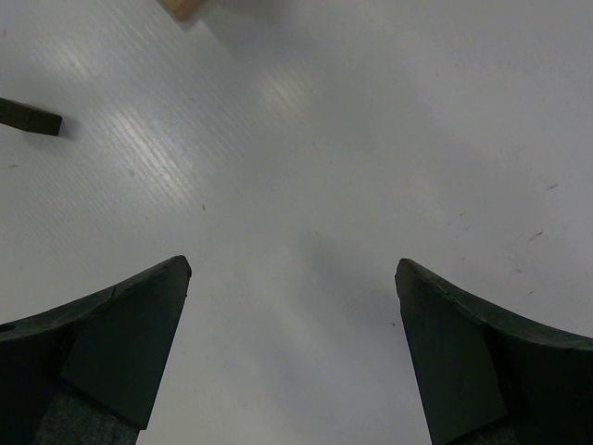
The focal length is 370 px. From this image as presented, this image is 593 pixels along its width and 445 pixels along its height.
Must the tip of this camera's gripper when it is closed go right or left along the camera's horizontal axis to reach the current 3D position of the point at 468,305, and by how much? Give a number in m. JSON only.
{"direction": "right", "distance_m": 0.048}

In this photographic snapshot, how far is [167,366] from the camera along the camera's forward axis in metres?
0.274

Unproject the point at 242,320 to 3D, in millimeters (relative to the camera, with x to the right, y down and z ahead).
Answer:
(-46, 74, 270)

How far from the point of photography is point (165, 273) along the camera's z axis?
5.04 inches

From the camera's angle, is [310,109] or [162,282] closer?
[162,282]

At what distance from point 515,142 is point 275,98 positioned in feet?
0.562

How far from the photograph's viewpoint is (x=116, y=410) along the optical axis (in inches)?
3.78

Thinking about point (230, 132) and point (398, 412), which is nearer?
point (230, 132)

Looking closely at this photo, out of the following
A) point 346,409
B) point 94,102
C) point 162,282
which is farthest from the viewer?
point 346,409

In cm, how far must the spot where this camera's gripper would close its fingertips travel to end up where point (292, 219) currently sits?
11.3

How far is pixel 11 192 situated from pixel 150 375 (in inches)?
8.81

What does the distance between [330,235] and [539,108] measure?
17.2 centimetres

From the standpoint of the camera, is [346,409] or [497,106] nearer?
[497,106]

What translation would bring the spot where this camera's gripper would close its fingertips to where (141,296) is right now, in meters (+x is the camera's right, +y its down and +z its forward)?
(-0.044, 0.004, -0.039)

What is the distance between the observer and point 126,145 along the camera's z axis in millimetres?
254

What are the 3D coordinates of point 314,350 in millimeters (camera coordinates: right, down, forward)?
(8, 98, 273)

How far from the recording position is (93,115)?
0.824 ft

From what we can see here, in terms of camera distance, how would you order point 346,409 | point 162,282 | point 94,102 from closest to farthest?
point 162,282, point 94,102, point 346,409

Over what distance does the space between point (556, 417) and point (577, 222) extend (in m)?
0.261

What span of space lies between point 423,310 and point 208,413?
0.232 meters

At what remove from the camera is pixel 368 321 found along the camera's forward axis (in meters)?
0.271

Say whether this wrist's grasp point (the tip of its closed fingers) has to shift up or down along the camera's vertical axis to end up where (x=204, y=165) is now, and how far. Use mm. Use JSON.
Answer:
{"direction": "up", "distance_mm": 57}

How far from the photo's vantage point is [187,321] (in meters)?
0.270

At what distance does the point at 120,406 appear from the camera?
0.098 m

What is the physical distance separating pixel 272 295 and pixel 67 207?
161mm

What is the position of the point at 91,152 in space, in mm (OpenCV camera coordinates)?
(-150, -48, 254)

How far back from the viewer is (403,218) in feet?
0.858
